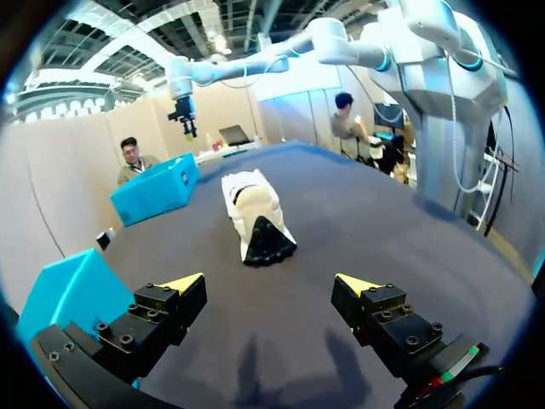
> So how far away from us is the point at 360,292 in this picture?
77 millimetres.
> So how far away from us is the loose shoe near 256,218 in this picture?
246 millimetres.
> So how far away from us is the point at 267,139 in this picture?
2404 millimetres.
> So how far away from us is the point at 341,262 in this picture?
250 millimetres.
> So how far away from us is the point at 163,119 in this picture?
2165 millimetres.
